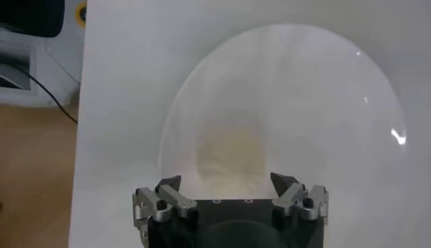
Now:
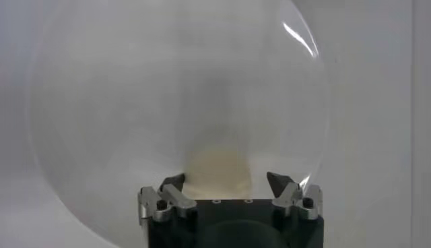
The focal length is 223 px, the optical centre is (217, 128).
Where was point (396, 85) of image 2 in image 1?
out of view
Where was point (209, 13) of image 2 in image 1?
[308, 76]
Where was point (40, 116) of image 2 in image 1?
[168, 152]
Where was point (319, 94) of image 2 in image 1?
[398, 157]
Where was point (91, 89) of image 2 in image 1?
[205, 132]
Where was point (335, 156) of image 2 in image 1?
[404, 216]
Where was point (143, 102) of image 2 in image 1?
[242, 146]
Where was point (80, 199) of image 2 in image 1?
hidden
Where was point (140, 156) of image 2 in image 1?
[233, 192]
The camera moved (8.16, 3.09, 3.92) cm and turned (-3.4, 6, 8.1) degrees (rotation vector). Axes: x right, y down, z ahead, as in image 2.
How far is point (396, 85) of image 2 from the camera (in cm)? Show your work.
In image 1: out of view, so can't triangulate
Depth by eye ≈ 33.7 cm
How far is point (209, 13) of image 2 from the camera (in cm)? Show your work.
In image 1: (308, 76)
Lens distortion: small
Corrected for the turn = (308, 76) rotated by (3.4, -6, -8.1) degrees = (274, 53)
Shift in x = 274 − 209 = 65 px
Pixels from centre = 274 − 217 = 57 px
Depth = (focal length × move right − pixels from centre × move ahead) / shift = (223 × 8.16 − 57 × 3.92) / 65 = (1819.68 − 223.44) / 65 = 1596.24 / 65 = 24.6 cm
